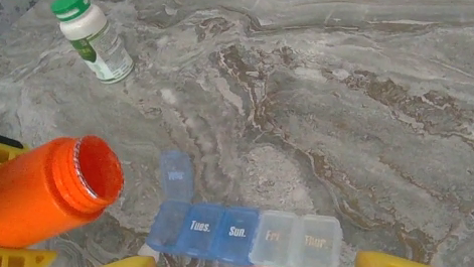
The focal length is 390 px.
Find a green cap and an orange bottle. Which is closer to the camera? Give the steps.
Green cap: at (71, 3), depth ~ 41.1 cm
Orange bottle: at (60, 184), depth ~ 20.8 cm
Comparison: 20.8 < 41.1
Answer: orange bottle
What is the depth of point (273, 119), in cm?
37.0
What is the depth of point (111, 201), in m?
0.222
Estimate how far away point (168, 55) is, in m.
0.488
